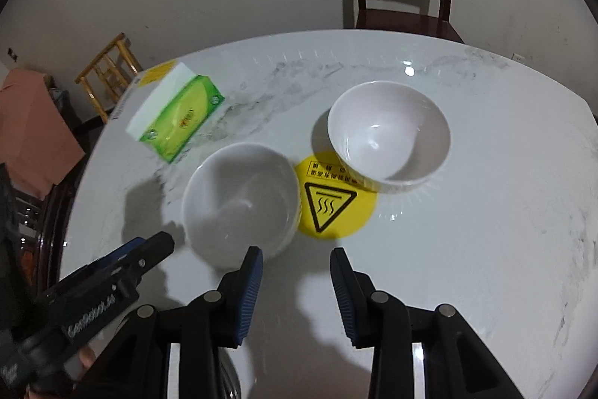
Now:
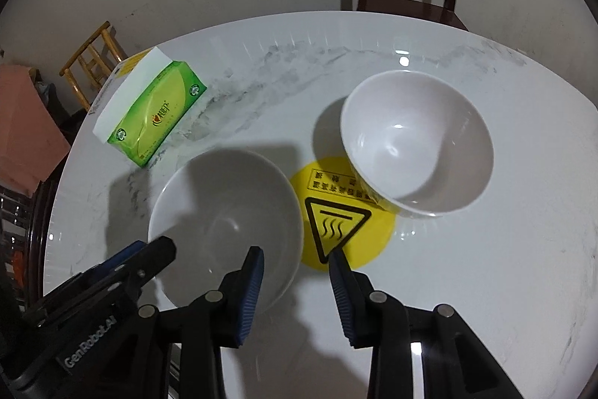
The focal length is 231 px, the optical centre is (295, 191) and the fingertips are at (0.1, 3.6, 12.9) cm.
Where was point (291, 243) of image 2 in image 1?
[293, 217]
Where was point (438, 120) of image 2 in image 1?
[411, 120]
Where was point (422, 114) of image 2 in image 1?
[397, 115]
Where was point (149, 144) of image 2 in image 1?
[176, 143]
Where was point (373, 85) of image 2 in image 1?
[354, 94]
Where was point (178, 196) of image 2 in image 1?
[201, 185]
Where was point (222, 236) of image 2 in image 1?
[238, 213]
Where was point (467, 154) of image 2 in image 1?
[433, 144]
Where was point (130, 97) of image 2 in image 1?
[160, 103]
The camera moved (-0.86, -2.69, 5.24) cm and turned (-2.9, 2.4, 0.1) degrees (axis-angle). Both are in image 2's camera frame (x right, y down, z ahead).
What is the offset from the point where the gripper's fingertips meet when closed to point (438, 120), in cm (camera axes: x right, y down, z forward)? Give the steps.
Same point in image 1: (411, 120)
Lens distortion: too large to triangulate
Depth by eye ≈ 16.2 cm
Right of the camera ≈ 12.2 cm
Down from the camera ≈ -6.0 cm
From the fingertips = (right, down, depth) - fingertips = (12.2, -6.0, 16.2) - (0.1, 3.6, 12.9) = (12.1, -9.6, 3.3) cm
Between the fingers? no
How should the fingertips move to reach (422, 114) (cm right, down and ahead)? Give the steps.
Same point in image 1: (397, 115)
Lens distortion: too large to triangulate
Depth by eye ≈ 16.7 cm
Right of the camera ≈ 10.8 cm
Down from the camera ≈ -6.6 cm
From the fingertips = (right, down, depth) - fingertips = (10.8, -6.6, 16.7) - (0.1, 3.6, 12.9) = (10.7, -10.2, 3.8) cm
Between the fingers? no
